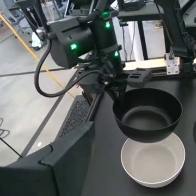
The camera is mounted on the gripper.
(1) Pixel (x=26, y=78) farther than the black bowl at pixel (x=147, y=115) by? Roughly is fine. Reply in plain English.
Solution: Something like 3.0 meters.
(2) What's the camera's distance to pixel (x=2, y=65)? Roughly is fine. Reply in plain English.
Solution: Maybe 4.3 meters.
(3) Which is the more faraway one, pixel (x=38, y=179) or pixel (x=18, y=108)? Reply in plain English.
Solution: Probably pixel (x=18, y=108).
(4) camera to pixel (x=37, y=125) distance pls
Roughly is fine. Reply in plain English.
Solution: Close to 2.2 meters.
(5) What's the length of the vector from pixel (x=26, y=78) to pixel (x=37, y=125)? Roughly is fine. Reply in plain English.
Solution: I'd say 1.5 meters.
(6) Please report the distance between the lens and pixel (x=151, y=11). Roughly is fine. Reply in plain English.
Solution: Roughly 1.1 meters from the viewpoint.
